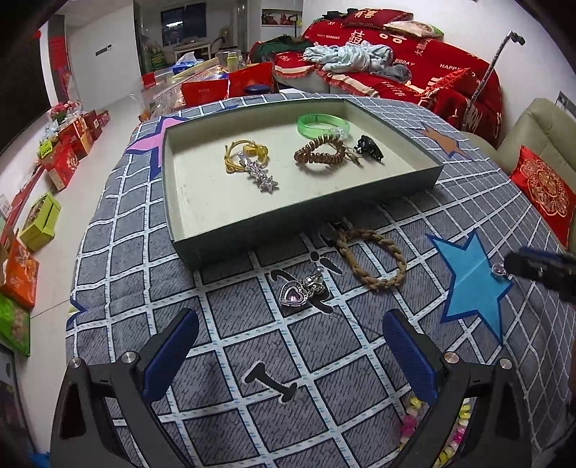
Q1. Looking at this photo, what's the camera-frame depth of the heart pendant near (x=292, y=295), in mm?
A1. 144mm

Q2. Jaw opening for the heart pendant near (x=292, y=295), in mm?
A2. 19mm

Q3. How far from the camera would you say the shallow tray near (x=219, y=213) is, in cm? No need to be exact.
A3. 18cm

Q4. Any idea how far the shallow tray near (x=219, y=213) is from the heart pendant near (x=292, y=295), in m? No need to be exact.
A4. 0.10m

